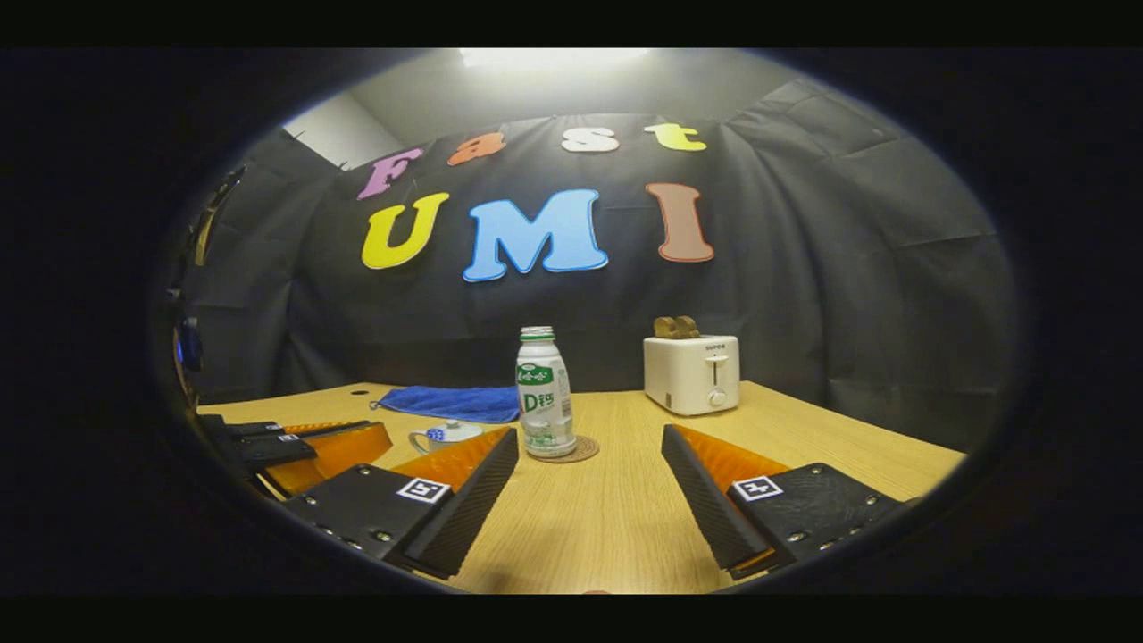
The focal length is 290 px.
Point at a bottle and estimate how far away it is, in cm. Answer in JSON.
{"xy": [544, 394], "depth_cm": 30.4}
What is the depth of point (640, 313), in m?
0.661
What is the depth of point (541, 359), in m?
0.303
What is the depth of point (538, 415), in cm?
30.8
